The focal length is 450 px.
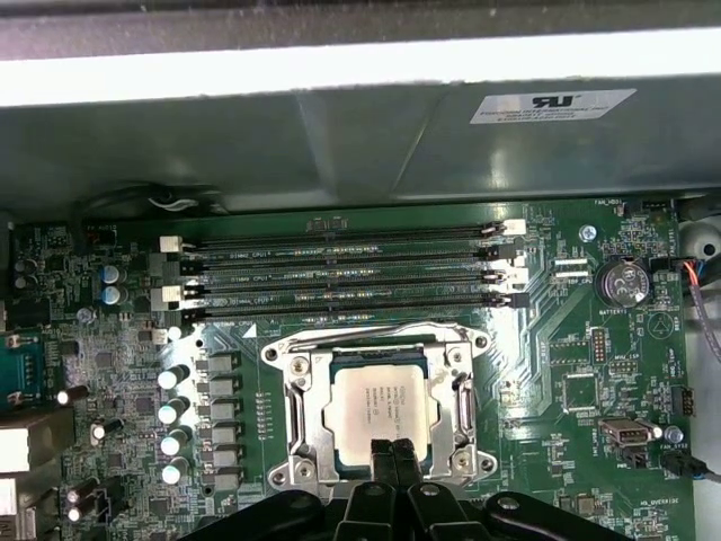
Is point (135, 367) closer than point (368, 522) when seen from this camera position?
No

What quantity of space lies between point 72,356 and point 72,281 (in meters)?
0.03

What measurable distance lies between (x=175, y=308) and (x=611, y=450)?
20.4cm

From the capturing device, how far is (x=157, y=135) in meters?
0.11

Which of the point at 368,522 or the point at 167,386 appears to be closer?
the point at 368,522

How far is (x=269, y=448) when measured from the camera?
199 millimetres

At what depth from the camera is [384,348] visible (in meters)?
0.20

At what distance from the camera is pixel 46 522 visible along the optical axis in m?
0.19

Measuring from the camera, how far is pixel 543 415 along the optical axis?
20.2 centimetres

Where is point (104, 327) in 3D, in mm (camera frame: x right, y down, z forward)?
(-114, 23, 198)

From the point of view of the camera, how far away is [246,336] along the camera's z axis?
0.20m

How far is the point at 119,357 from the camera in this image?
19.8 centimetres

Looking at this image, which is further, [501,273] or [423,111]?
[501,273]

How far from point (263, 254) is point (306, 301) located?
29mm

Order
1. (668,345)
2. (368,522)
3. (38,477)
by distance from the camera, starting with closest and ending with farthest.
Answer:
(368,522) → (38,477) → (668,345)

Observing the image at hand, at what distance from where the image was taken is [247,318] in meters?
0.20

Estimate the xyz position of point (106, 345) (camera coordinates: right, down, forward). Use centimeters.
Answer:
(-11.3, 3.1, 19.8)

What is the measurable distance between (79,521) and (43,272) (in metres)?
0.11

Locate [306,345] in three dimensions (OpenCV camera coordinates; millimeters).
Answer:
(-23, 30, 197)

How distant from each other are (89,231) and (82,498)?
11.5 cm

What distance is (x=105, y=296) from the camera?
0.627 ft

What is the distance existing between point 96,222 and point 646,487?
278 mm

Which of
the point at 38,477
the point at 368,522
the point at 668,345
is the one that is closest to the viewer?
the point at 368,522
